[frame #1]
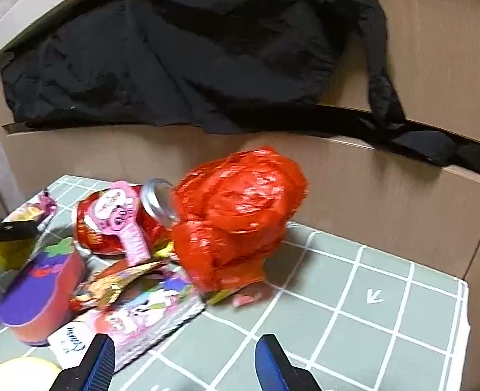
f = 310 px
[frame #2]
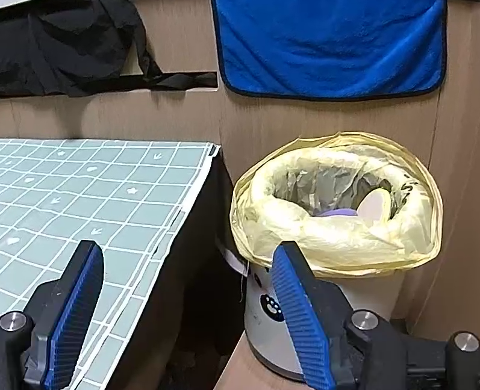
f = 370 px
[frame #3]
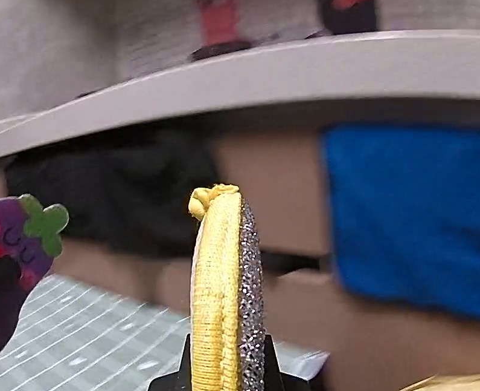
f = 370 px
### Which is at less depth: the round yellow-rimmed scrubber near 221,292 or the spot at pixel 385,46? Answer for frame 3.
The round yellow-rimmed scrubber near 221,292 is the nearer one.

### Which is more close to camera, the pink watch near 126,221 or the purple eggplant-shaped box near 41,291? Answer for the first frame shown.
The purple eggplant-shaped box sits closer.

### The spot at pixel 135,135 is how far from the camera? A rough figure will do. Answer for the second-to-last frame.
It's about 63 cm away.

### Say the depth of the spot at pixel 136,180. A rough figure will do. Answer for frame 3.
The depth is 49 cm.

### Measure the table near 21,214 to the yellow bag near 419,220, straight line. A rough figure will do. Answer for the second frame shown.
I get 50 cm.

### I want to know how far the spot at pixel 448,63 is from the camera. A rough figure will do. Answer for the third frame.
Looks like 25 cm.

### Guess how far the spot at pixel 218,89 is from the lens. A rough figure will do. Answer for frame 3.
37 cm or so.

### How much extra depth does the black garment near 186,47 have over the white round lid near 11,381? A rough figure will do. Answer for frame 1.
That's about 11 cm.

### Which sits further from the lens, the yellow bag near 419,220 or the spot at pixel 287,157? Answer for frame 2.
The farther one is the spot at pixel 287,157.

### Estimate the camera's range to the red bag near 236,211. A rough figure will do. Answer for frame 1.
I'd say 17 cm.

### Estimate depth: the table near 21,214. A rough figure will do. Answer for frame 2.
It's about 43 cm away.

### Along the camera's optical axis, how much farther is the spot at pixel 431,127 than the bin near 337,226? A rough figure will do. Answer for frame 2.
The gap is 15 cm.

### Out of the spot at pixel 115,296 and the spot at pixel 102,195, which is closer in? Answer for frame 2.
The spot at pixel 115,296 is nearer the lens.

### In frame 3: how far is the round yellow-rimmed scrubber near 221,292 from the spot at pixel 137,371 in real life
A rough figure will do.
Close to 40 cm.

